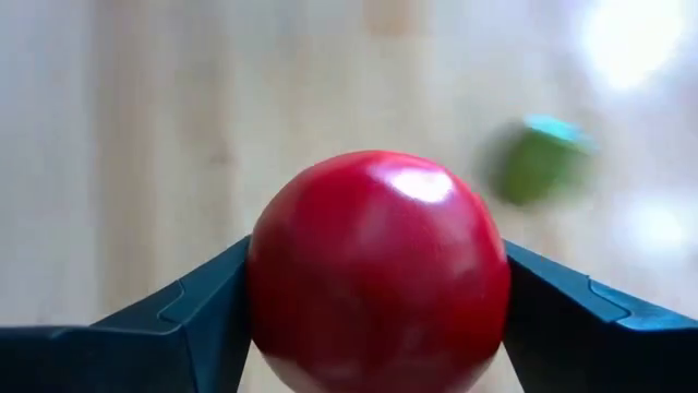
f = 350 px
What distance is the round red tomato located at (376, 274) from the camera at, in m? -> 0.066
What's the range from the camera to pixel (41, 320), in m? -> 0.177
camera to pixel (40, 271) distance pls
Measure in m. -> 0.181
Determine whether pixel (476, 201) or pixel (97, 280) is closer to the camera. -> pixel (476, 201)
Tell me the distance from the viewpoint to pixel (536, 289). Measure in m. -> 0.078
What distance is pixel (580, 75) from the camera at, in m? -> 0.258
